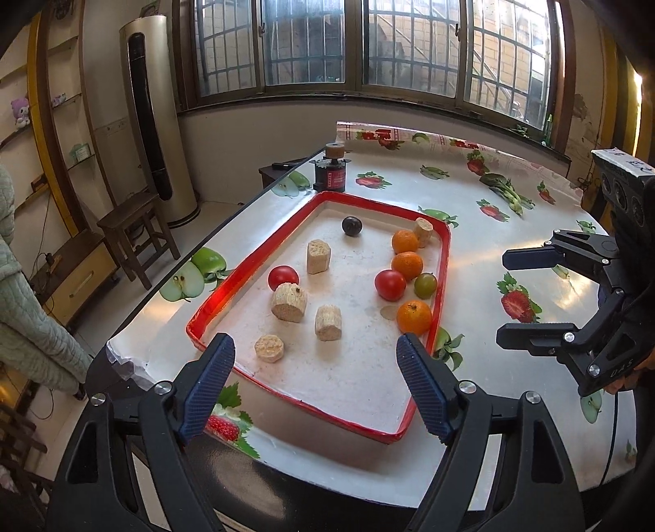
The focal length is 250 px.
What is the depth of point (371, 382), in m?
0.20
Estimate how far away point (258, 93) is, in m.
1.40
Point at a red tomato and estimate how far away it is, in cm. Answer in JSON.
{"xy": [389, 281], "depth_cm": 24.9}
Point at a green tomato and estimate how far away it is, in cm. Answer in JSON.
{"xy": [426, 281], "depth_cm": 25.3}
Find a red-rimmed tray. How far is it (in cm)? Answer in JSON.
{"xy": [348, 381], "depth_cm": 19.7}
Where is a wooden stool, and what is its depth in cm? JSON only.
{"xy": [137, 206], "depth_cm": 116.4}
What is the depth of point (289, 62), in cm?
129.4
